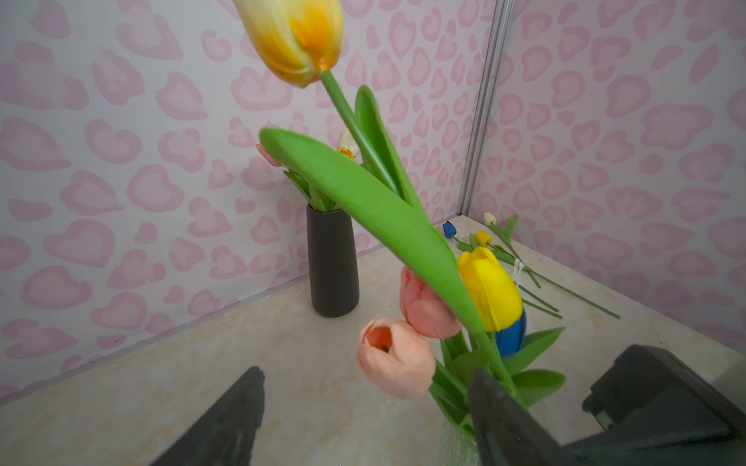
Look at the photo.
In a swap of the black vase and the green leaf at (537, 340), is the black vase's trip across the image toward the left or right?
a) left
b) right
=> b) right
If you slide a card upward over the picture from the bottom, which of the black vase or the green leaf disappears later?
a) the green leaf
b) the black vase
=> b) the black vase
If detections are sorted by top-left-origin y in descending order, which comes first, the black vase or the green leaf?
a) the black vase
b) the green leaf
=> b) the green leaf
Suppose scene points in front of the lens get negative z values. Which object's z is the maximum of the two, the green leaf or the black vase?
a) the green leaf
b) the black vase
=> a) the green leaf
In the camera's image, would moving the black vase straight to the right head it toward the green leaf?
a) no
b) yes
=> b) yes
